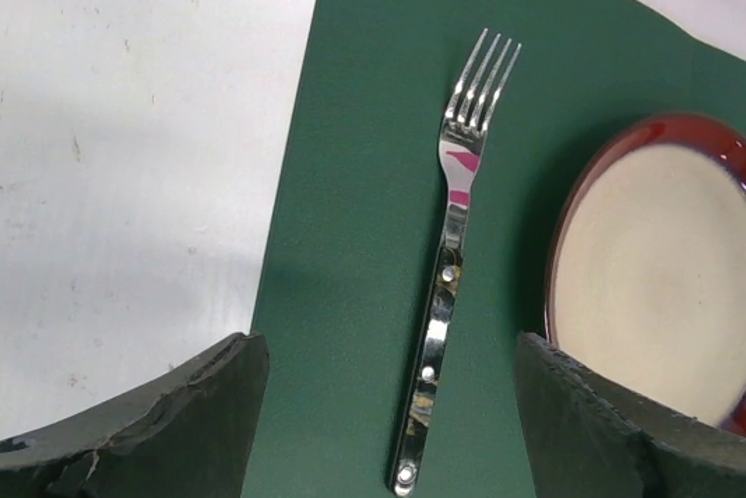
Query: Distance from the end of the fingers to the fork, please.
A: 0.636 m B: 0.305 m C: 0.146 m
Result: C: 0.146 m
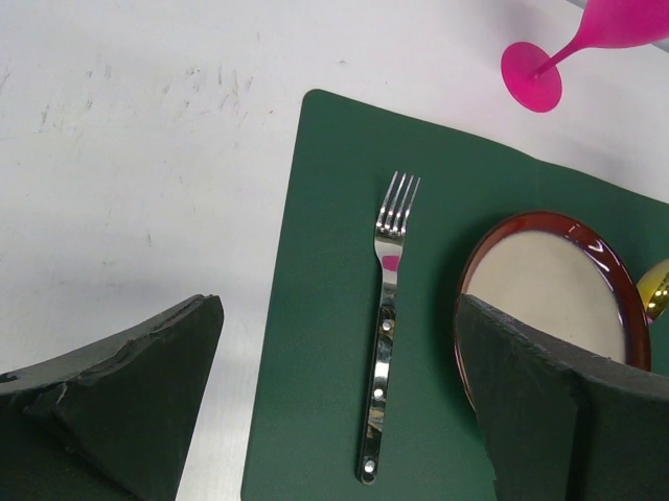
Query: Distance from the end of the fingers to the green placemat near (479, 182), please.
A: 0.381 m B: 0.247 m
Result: B: 0.247 m
